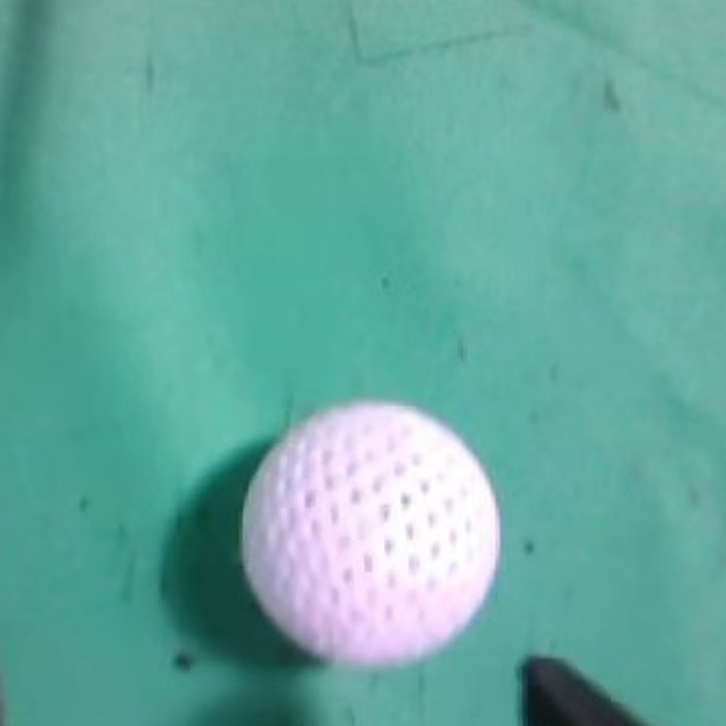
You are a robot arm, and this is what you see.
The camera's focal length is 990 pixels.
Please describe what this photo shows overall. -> A round white ball covered in small dimples sits on a green surface with scattered dark specks and marks. It casts a shadow to its left, and part of a dark object pokes in at the bottom edge. The picture is somewhat blurry and has a pinkish tint on the ball.
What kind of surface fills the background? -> A green, marked surface
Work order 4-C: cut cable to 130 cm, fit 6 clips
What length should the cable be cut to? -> 130 cm
How far do I shift left or right to line up with the ball at pixel <371, 528>? -> right 2 cm
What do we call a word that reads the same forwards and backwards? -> A word that reads the same in both directions is called a palindrome.
